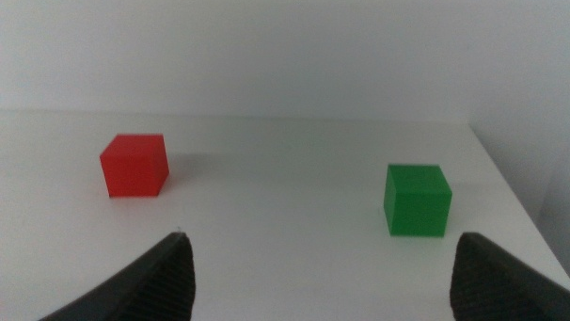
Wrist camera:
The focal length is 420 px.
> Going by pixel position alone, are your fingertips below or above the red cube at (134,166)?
In the picture, the fingertips are below the red cube at (134,166).
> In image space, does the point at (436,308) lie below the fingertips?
Yes.
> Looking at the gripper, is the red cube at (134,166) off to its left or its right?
I'd say left.
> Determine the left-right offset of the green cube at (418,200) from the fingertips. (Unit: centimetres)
Around 9.7 centimetres right.
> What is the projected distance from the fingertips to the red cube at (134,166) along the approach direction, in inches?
Looks like 11.8 inches.
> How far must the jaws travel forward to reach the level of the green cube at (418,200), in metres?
Approximately 0.239 metres.
